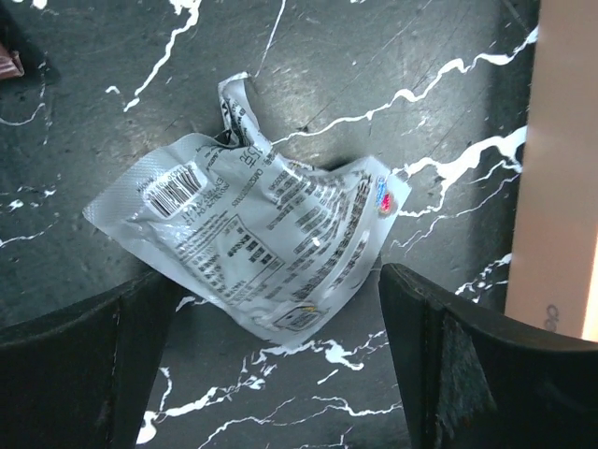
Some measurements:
### I'd like the distance from the camera to the spot at 370,178. Give it in m.
about 0.134 m

### Give me the range from the camera to the spot at 49,356. Give it in m.
about 0.069 m

### What's the camera depth reading for the spot at 447,52? Give it in m.
about 0.146 m

### How much distance separates the camera from the spot at 511,141? Give it in m.
about 0.157 m

